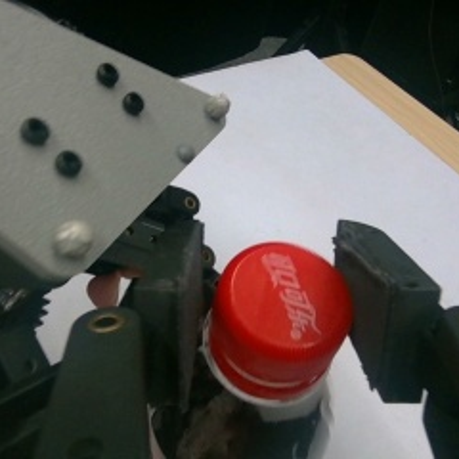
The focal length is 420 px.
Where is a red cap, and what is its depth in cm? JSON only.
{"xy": [282, 301], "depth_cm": 10.0}
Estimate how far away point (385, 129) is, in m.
0.487
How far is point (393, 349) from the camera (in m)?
0.089
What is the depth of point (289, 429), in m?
0.114
